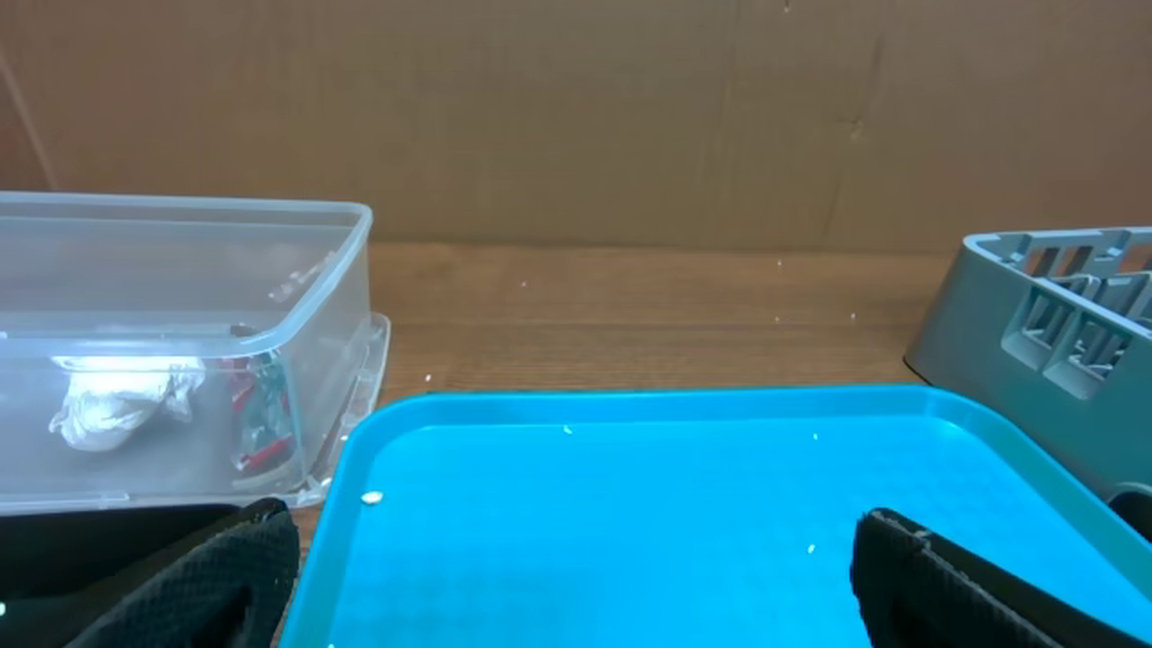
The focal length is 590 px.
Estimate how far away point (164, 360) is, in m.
0.241
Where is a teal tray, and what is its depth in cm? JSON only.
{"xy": [630, 519], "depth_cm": 30.6}
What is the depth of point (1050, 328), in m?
0.358
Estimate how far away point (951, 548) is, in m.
0.077
